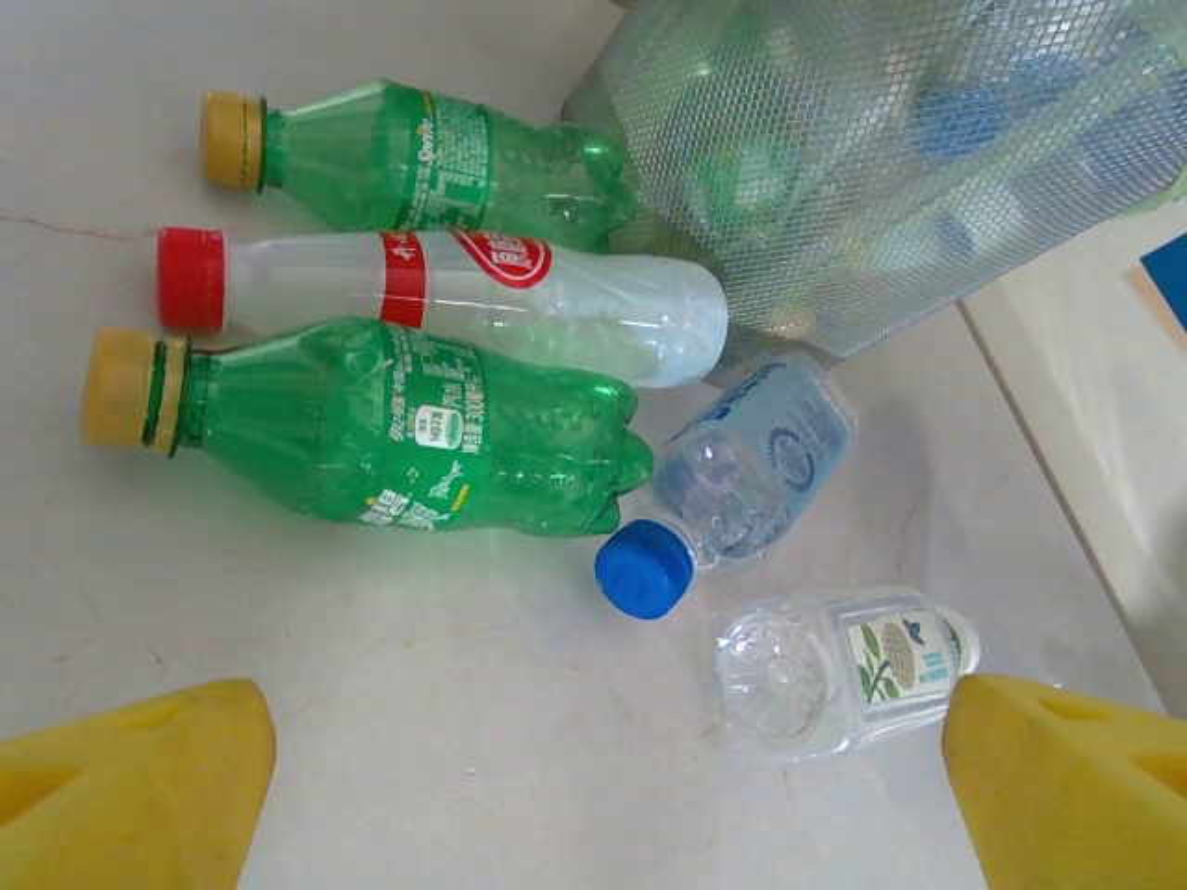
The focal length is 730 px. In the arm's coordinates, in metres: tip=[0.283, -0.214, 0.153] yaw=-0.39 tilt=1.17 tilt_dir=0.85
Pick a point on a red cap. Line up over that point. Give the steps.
Red cap: at (191, 280)
Where the gripper would land: (283, 831)
Offset right in the image ≈ -0.067 m
Offset up in the image ≈ 0.136 m
Image right, in the arm's axes = (cos(yaw), sin(yaw)) = (cos(-0.39), sin(-0.39)) = (0.925, -0.380)
Image up, in the arm's axes = (-sin(yaw), cos(yaw)) = (0.380, 0.925)
Move = offset right · image right + offset up · image up = -0.067 · (0.925, -0.380) + 0.136 · (0.380, 0.925) = (-0.010, 0.151) m
Target = tip + move = (0.283, -0.214) + (-0.010, 0.151) = (0.273, -0.063) m
Distance to move = √((-0.010)² + 0.151²) = 0.151 m
Lined up to begin with (within 0.02 m)? 0.151 ≥ 0.02, so no
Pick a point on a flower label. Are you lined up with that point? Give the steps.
Flower label: at (904, 657)
Where the gripper would land: (283, 831)
Offset right in the image ≈ 0.194 m
Offset up in the image ≈ 0.066 m
Image right, in the arm's axes = (cos(yaw), sin(yaw)) = (cos(-0.39), sin(-0.39)) = (0.925, -0.380)
Image up, in the arm's axes = (-sin(yaw), cos(yaw)) = (0.380, 0.925)
Move = offset right · image right + offset up · image up = 0.194 · (0.925, -0.380) + 0.066 · (0.380, 0.925) = (0.205, -0.013) m
Target = tip + move = (0.283, -0.214) + (0.205, -0.013) = (0.488, -0.227) m
Distance to move = √(0.205² + (-0.013)²) = 0.205 m
Lined up (within 0.02 m)? 0.205 ≥ 0.02, so no
